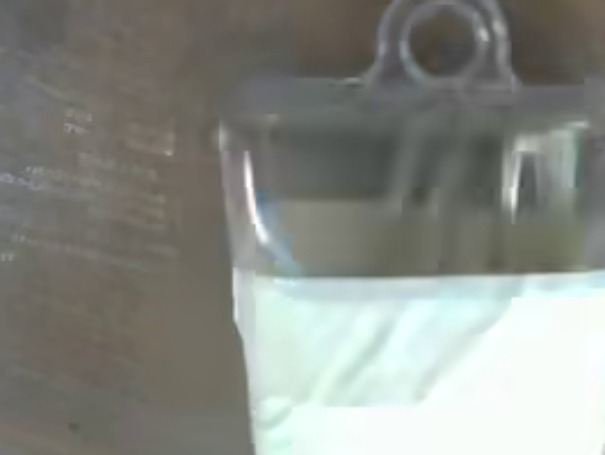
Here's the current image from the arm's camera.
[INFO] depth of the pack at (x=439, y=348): 118mm.
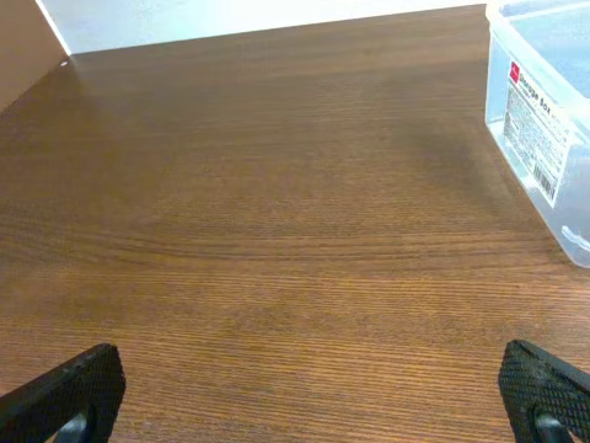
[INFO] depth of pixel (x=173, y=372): 244mm.
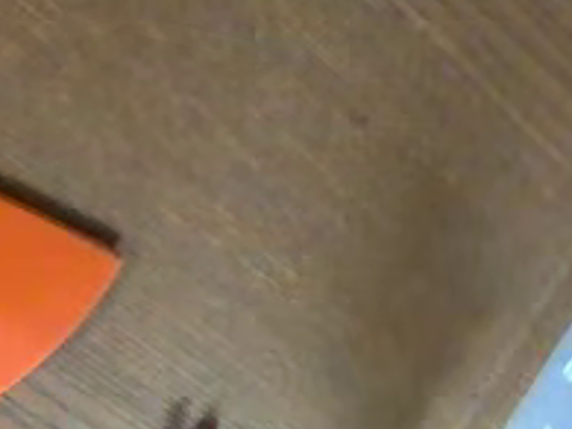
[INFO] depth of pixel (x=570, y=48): 296mm.
